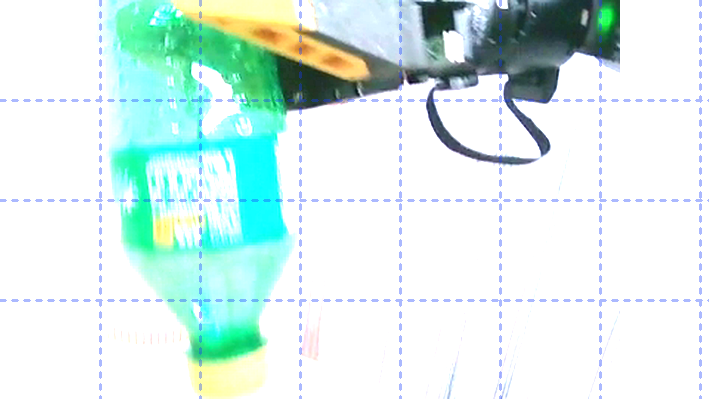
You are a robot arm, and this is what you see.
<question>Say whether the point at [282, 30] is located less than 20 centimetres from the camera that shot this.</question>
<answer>Yep.</answer>
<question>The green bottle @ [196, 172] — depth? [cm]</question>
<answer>17.6</answer>
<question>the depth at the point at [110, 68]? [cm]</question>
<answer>17.3</answer>
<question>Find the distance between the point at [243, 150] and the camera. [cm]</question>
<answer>17.9</answer>
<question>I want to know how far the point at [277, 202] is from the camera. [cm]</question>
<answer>18.7</answer>
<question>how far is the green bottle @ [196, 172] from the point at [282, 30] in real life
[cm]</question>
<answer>4.9</answer>
